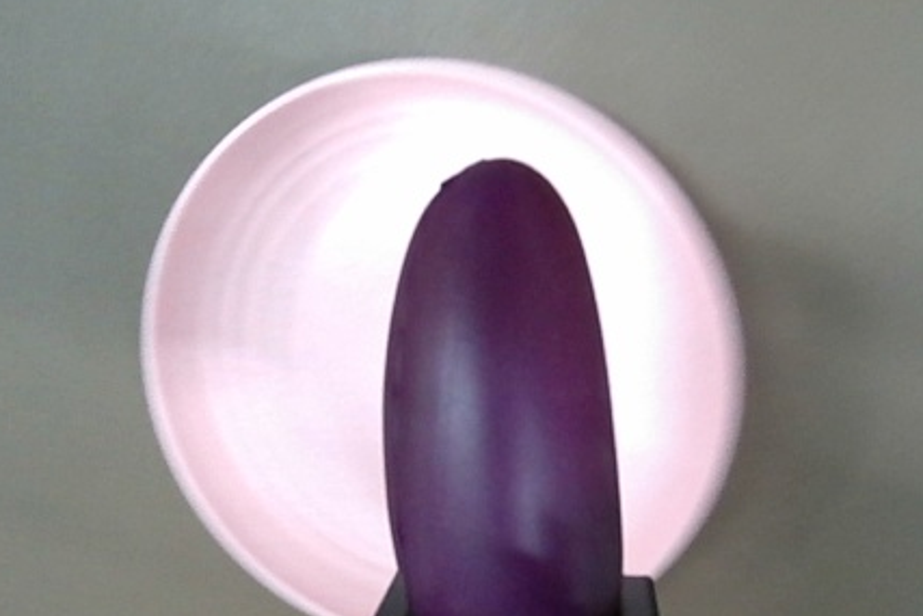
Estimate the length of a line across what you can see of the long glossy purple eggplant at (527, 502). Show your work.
Actual span ≈ 3.6 cm
Edges: (390, 512), (617, 497)
Span in pixels = √((617 − 390)² + (512 − 497)²) = 227 px
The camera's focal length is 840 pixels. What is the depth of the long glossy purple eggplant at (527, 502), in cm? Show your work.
Depth = focal length × actual span ÷ span in pixels = 840 × 3.6 ÷ 227 = 13.3 cm
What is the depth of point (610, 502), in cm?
13.3
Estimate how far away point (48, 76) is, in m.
0.293
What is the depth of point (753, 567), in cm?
29.7
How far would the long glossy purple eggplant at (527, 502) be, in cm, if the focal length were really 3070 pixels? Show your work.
Depth = focal length × actual span ÷ span in pixels = 3070 × 3.6 ÷ 227 = 48.7 cm
